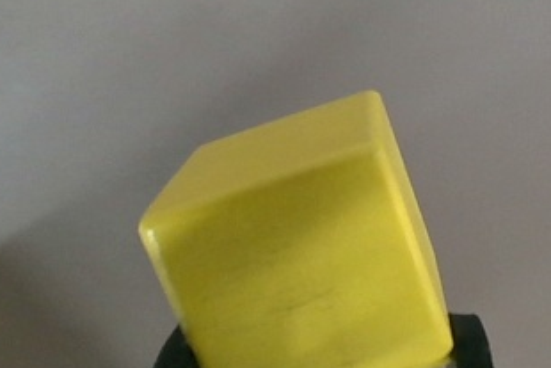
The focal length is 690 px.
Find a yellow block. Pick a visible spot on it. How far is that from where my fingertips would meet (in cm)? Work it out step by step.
Where the fingertips would meet: pixel (330, 347), depth ≈ 16.4 cm
Yellow block: pixel (287, 240), depth ≈ 13.3 cm
Forward = object depth − fingertip depth = 13.3 − 16.4 = -3.1 cm
Right of the fingertips ≈ -0.6 cm
Down from the fingertips ≈ -3.2 cm
Straight-line distance = √(forward² + right² + down²) = √((-3.1)² + (-0.6)² + (-3.2)²) = 4.5 cm
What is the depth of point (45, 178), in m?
0.531
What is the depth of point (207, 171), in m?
0.154
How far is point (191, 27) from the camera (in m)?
0.500
